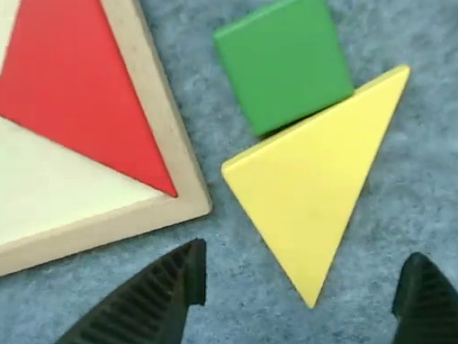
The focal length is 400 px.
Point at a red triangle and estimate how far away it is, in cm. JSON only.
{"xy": [69, 76], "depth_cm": 13.0}
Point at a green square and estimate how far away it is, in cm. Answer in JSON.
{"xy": [284, 54], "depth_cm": 12.4}
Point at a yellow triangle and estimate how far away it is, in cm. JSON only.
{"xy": [312, 185], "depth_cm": 14.0}
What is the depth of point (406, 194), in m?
0.150
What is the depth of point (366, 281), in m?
0.165
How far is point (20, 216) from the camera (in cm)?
16.0
